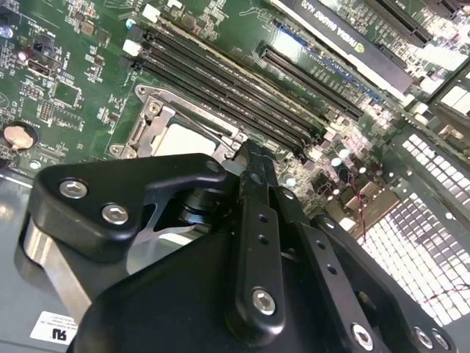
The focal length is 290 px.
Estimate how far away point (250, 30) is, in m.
0.19
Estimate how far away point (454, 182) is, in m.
0.18
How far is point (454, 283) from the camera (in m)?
0.18
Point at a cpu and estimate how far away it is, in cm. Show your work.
Location: (183, 139)
Edge pixels: (154, 139), (210, 139)
Size in the image = 210 - 154 = 56 px
Physical size ~ 4.3 cm
Depth = focal length * physical size / size in the image = 290 * 4.3 / 56 = 22.3 cm
